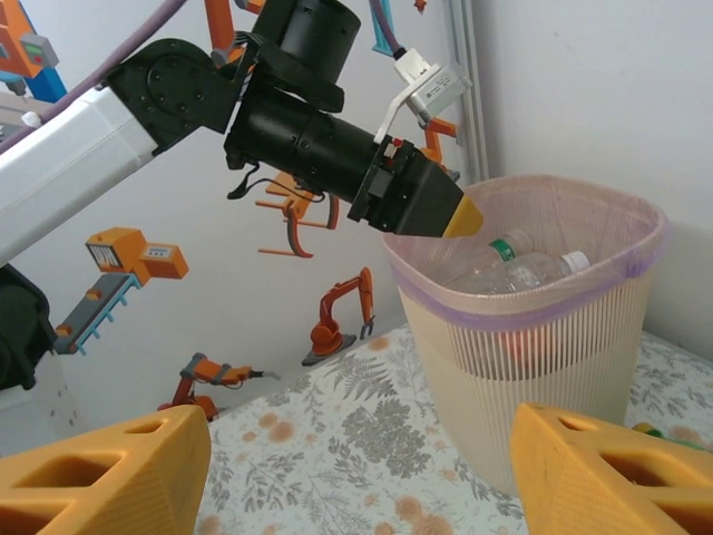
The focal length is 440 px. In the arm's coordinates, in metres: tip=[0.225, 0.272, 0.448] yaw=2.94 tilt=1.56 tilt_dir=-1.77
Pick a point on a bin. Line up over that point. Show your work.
Bin: pixel (535, 334)
Spot straight below the gripper: below the image
Error right in the image ≈ 0.117 m
Error up in the image ≈ 0.241 m
Image right, in the arm's axes = (cos(yaw), sin(yaw)) = (cos(2.94), sin(2.94)) = (-0.980, 0.200)
Image up, in the arm's axes = (-sin(yaw), cos(yaw)) = (-0.200, -0.980)
Move = error right × image right + error up × image up = 0.117 × (-0.980, 0.200) + 0.241 × (-0.200, -0.980) = (-0.163, -0.213) m
Target = tip + move = (0.225, 0.272) + (-0.163, -0.213) = (0.062, 0.059) m
Distance to move = √((-0.163)² + (-0.213)²) = 0.268 m
Lined up before the move (within 0.02 m)? 0.268 ≥ 0.02, so no
